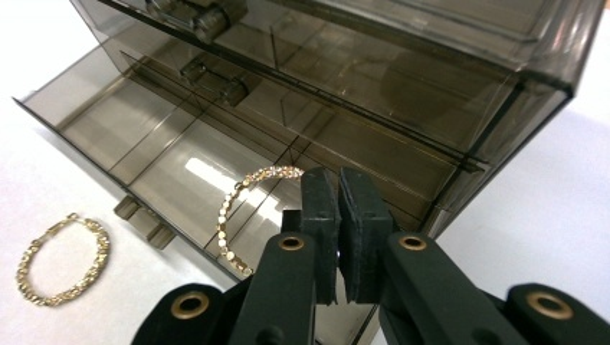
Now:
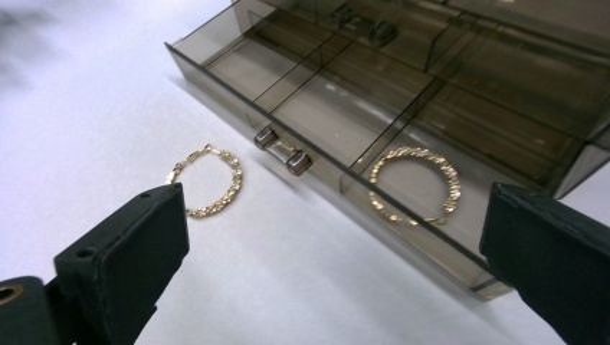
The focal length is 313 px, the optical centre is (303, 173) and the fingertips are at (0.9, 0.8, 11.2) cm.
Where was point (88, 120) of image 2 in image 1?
out of view
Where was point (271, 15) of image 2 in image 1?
[142, 58]
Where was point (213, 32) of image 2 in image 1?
[86, 72]
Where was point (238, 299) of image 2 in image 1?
out of view
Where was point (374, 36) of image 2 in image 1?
[222, 97]
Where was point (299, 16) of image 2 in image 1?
[165, 64]
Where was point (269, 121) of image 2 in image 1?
[126, 193]
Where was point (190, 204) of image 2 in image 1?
[47, 289]
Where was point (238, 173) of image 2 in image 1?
[104, 246]
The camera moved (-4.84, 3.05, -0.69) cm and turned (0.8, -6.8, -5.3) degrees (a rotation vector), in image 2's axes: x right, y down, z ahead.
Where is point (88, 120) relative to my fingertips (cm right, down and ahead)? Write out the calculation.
Match in image 1: out of view, so can't triangulate
Depth by eye ≈ 21.6 cm
Right of the camera ≈ -15.0 cm
Down from the camera ≈ -3.7 cm
Offset = (right, down, depth) − fingertips = (-15.0, -3.7, 21.6) − (0.9, 0.8, 11.2) = (-15.9, -4.5, 10.4) cm
Would the fingertips close on that exact spot? no
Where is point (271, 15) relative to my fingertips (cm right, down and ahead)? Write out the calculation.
Match in image 1: (142, 58)
Lens distortion: small
With the camera's turn undone = (142, 58) rotated by (-0.8, 6.8, 5.3) degrees = (197, 57)
Disparity in x = 197 − 271 = -74 px
Pixels from centre = 197 − 303 = -106 px
Depth = (focal length × move right − pixels from centre × move ahead) ÷ disparity = (313 × (-4.84) − (-106) × (-0.69)) ÷ (-74) = (-1514.92 − 73.14) ÷ (-74) = -1588.06 ÷ (-74) = 21.5 cm
Right of the camera = (x − centre x) × depth ÷ focal length = (271 − 303) × 21.5 ÷ 313 = -2.2 cm
Down from the camera = (y − centre y) × depth ÷ focal length = (15 − 173) × 21.5 ÷ 313 = -10.9 cm
Offset = (right, down, depth) − fingertips = (-2.2, -10.9, 21.5) − (0.9, 0.8, 11.2) = (-3.1, -11.7, 10.3) cm
Would the fingertips close on that exact spot? no
